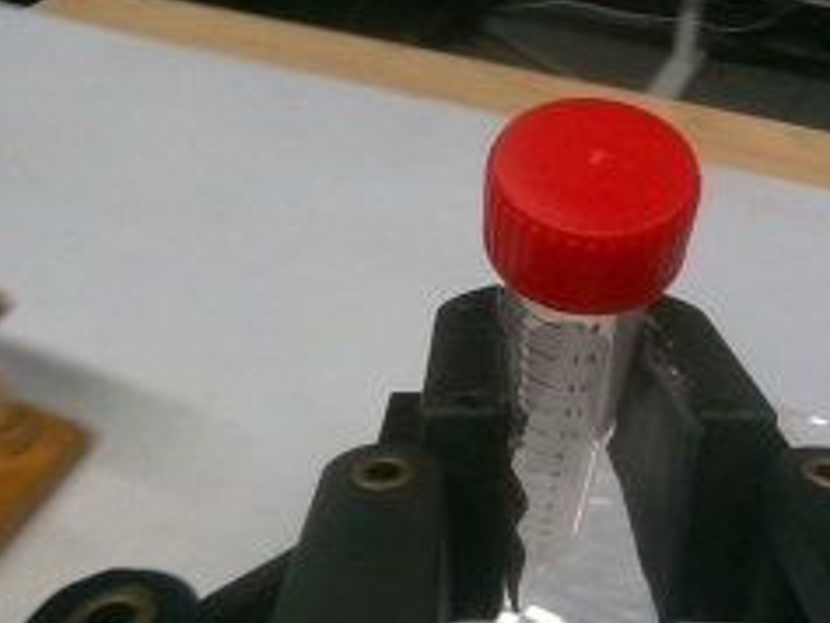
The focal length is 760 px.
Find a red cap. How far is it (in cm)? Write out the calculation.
Location: (590, 169)
Endpoints: (585, 314), (598, 100)
Span in the image = √((598 - 585)² + (314 - 100)²) = 214 px
Physical span ≈ 1.9 cm
Depth = focal length · physical span / span in the image = 760 · 1.9 / 214 = 6.7 cm
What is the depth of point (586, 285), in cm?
6.7
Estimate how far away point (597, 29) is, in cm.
193.4
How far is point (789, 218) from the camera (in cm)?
41.0
